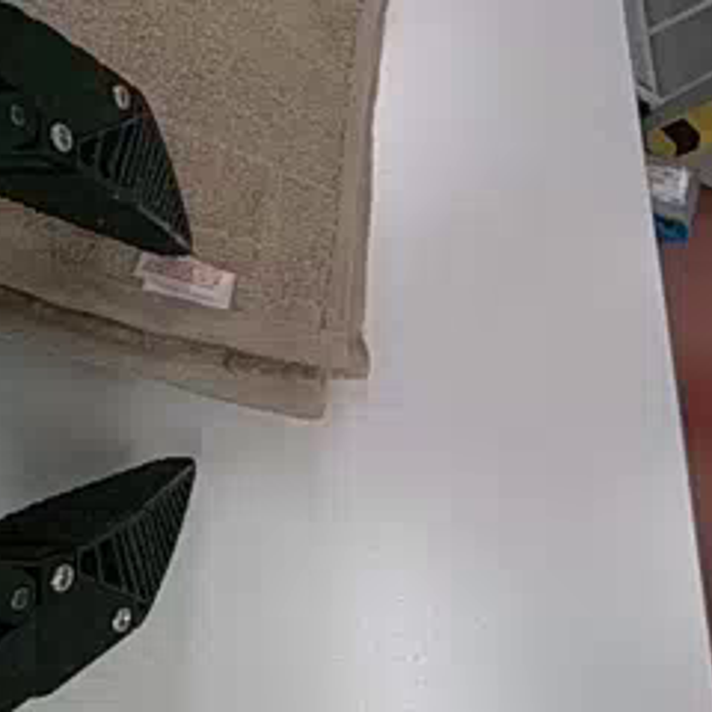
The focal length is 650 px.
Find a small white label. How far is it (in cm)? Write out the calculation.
Location: (185, 277)
Edge pixels: (138, 266), (233, 290)
Span in pixels = sqrt((233 - 138)^2 + (290 - 266)^2) = 98 px
Actual span: about 3.1 cm
Distance = focal length * actual span / span in pixels = 650 * 3.1 / 98 = 20.6 cm
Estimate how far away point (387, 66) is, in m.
0.300
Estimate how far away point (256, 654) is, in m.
0.216
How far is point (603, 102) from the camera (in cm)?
42.1
